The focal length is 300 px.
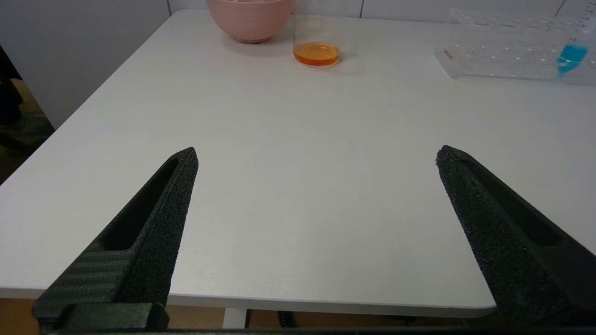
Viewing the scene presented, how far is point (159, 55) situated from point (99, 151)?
8.62 inches

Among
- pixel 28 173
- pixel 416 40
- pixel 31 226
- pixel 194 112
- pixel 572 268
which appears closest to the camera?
pixel 572 268

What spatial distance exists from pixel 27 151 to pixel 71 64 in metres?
0.59

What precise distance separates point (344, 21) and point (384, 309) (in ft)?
1.73

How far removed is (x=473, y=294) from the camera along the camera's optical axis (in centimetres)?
21.8

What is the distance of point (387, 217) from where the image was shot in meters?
0.26

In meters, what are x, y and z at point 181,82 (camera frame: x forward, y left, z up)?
(0.410, 0.159, 0.116)

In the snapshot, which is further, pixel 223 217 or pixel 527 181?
pixel 527 181

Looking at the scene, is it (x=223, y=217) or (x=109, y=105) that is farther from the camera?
(x=109, y=105)

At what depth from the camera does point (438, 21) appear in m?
0.64

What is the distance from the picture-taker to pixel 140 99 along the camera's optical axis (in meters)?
0.38

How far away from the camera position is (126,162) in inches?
11.77

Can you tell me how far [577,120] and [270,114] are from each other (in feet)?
1.27

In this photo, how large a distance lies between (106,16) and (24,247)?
600mm

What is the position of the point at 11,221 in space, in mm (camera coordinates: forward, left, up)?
(244, 235, -44)

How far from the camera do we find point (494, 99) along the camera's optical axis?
41.2 centimetres

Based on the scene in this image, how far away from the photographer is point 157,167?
294 millimetres

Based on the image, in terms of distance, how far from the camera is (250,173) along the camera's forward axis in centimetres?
29.4

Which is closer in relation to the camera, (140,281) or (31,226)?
(140,281)

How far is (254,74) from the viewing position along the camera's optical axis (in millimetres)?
432

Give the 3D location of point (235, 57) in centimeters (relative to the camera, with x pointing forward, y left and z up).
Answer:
(46.8, 9.6, 17.1)

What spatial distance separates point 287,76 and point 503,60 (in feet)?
1.10

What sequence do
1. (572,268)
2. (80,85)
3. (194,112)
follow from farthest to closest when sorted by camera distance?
(80,85)
(194,112)
(572,268)
